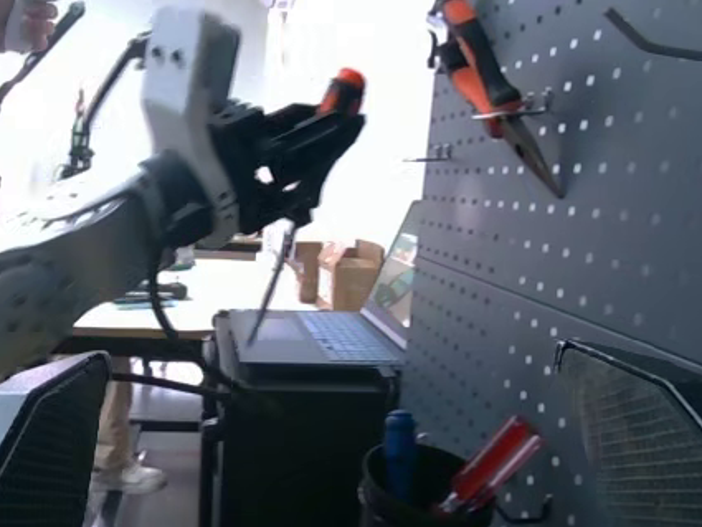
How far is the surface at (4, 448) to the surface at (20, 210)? 25.3 centimetres
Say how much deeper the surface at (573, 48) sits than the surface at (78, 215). 10.6 centimetres
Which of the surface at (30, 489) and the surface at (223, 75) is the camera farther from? the surface at (223, 75)
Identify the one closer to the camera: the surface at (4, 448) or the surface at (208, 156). the surface at (4, 448)
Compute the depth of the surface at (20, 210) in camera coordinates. 28.7 centimetres
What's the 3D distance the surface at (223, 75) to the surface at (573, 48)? 20.7 centimetres
